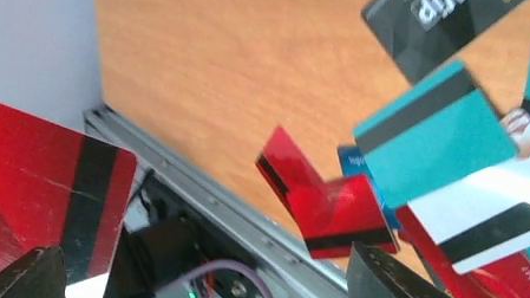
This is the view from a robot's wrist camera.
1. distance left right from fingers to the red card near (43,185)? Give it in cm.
left 5 centimeters
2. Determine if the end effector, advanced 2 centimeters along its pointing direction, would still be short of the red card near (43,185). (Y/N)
Y
